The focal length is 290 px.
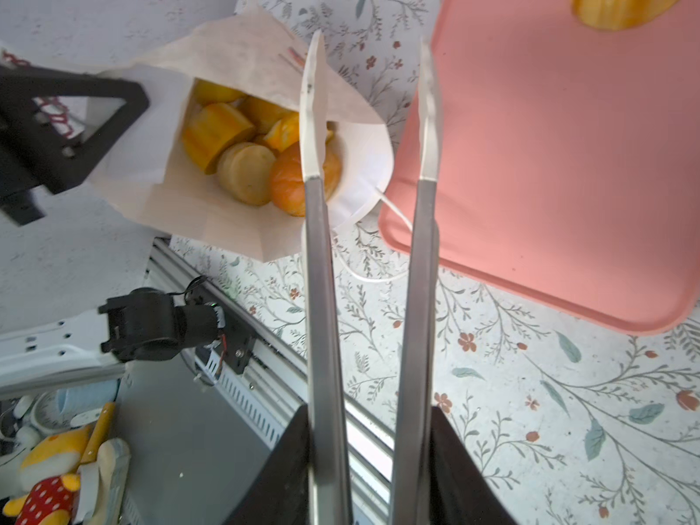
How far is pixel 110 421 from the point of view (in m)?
0.71

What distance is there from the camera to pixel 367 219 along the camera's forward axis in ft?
1.20

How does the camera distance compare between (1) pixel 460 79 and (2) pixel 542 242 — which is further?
(1) pixel 460 79

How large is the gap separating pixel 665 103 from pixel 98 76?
412mm

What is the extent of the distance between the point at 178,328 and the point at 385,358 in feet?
1.00

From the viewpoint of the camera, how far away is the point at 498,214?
27.2 cm

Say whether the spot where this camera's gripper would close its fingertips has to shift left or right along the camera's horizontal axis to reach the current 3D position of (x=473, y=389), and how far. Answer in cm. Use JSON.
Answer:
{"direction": "right", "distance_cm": 11.3}

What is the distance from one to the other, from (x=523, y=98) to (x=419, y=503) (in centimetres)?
31.8

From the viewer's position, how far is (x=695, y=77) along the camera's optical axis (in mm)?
197

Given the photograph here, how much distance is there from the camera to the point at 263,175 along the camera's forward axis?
1.204ft

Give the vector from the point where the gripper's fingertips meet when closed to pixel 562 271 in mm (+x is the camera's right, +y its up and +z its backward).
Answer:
(177, 41, -143)

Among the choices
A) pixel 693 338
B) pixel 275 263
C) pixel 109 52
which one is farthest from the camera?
pixel 109 52

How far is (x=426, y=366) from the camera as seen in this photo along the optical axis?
0.08 metres

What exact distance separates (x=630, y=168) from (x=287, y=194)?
12.81 inches

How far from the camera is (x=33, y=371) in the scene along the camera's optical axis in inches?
14.07

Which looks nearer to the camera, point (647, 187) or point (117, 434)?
point (647, 187)

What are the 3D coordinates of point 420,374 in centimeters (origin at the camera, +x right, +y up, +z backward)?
(2.0, -2.9, -8.0)

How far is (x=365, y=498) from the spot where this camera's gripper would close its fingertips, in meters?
0.31

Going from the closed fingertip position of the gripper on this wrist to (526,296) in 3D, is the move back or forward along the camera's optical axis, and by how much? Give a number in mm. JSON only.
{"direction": "forward", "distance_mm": 148}

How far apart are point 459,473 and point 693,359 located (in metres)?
0.25

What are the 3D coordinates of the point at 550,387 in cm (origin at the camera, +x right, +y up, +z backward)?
(17.2, -10.0, -24.0)

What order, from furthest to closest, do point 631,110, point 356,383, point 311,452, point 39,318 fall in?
point 39,318
point 356,383
point 631,110
point 311,452

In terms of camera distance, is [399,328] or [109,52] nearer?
[399,328]

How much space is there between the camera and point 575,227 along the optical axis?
9.25 inches

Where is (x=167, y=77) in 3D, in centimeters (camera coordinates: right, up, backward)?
(-13.5, 12.9, -22.6)

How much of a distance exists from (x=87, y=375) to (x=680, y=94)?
3.320 ft

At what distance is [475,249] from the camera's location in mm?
283
